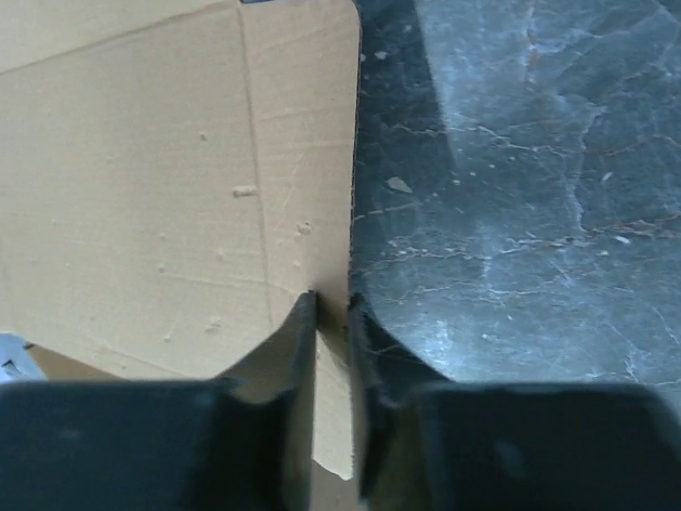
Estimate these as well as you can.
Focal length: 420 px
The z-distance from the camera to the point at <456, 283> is 17 centimetres.
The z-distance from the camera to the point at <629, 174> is 12 centimetres.
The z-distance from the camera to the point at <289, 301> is 17 centimetres.
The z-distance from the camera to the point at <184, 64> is 16 centimetres.
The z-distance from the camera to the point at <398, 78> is 14 centimetres.
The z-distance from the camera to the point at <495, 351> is 18 centimetres.
